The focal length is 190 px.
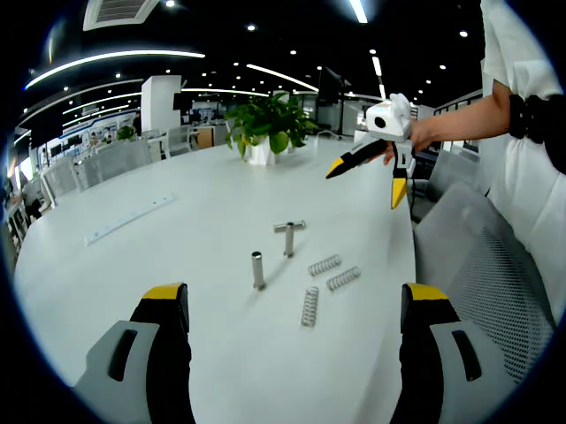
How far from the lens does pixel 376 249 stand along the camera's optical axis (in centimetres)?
30.7

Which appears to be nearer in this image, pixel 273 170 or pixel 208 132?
pixel 273 170

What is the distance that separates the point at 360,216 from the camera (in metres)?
0.409

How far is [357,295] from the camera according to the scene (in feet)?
0.718

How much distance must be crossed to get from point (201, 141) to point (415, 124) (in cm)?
498.7

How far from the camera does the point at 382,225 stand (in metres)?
0.380

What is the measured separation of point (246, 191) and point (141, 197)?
1.114ft

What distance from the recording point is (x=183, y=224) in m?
0.340

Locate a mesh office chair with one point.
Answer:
(486, 265)

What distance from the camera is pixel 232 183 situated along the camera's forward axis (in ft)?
1.819

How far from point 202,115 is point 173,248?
6.865m

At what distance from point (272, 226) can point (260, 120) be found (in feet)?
1.496

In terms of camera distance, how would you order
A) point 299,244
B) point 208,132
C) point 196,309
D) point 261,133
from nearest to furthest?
point 196,309
point 299,244
point 261,133
point 208,132

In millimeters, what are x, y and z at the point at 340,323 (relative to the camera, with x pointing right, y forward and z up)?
(59, 182, -137)

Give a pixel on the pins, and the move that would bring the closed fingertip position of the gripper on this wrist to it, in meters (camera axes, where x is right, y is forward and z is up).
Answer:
[257,270], offset (-0.041, 0.090, -0.015)

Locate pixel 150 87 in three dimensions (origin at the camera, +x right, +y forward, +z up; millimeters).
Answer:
(-4085, 3466, 3482)

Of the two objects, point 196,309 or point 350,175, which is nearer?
point 196,309

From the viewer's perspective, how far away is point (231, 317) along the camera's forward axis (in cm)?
18.3

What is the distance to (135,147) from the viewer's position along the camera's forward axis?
772 millimetres
